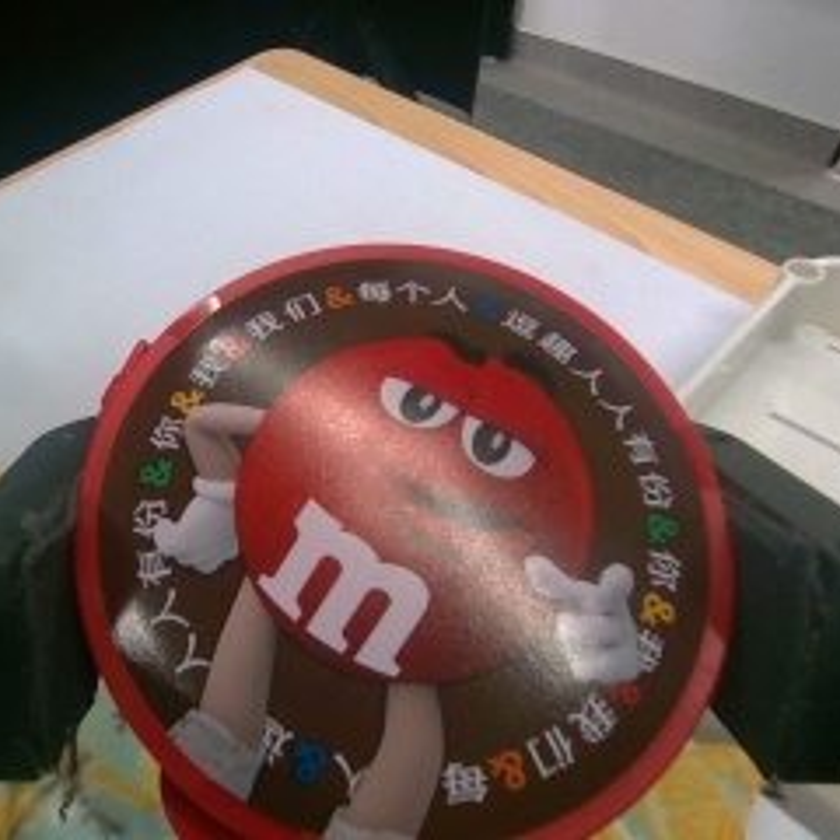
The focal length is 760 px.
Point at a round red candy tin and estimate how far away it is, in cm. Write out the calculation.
Location: (404, 565)
Edges: (78, 542), (722, 542)
Size in the image = 722 - 78 = 644 px
Physical size ≈ 6.4 cm
Depth = focal length · physical size / size in the image = 760 · 6.4 / 644 = 7.6 cm
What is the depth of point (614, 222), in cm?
44.4
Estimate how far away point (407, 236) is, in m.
0.416
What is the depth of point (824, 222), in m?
1.388
